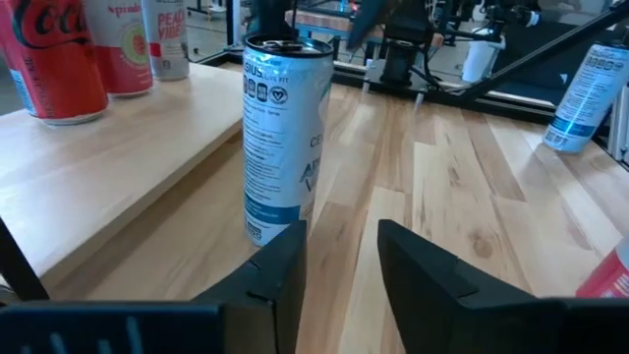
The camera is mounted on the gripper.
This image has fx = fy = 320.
<question>The white-and-blue can at x=283, y=138 is how far from the camera, in m? Leave out the unit.</question>
<answer>0.201</answer>
<question>The shelf at x=117, y=156 is how far from the camera, in m? Leave out the unit.</question>
<answer>0.268</answer>
<question>The spot at x=390, y=83 is how far from the camera, in m? Leave out the unit.</question>
<answer>0.634</answer>
<question>The spot at x=495, y=222 is how far from the camera, in m? Leave out the unit.</question>
<answer>0.329</answer>
<question>The spot at x=203, y=39 is how far from the camera, in m? Leave out the unit.</question>
<answer>4.072</answer>
<question>The spot at x=57, y=190 is how far from the camera, in m? Leave out the unit.</question>
<answer>0.226</answer>
<question>What's the camera depth reading for the spot at x=132, y=161, in m? Leave out the unit.</question>
<answer>0.266</answer>
